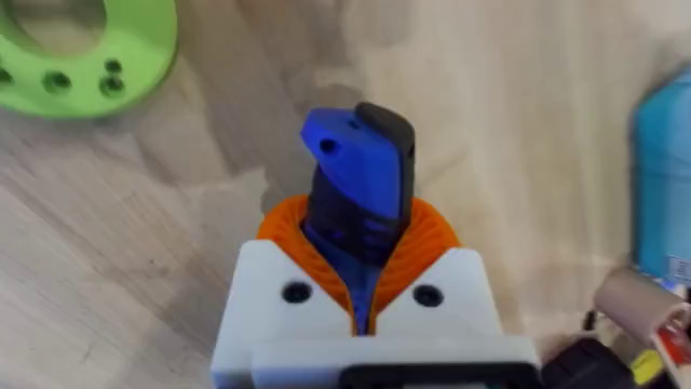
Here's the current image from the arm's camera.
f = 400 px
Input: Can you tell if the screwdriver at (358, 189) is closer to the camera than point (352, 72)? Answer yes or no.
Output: yes
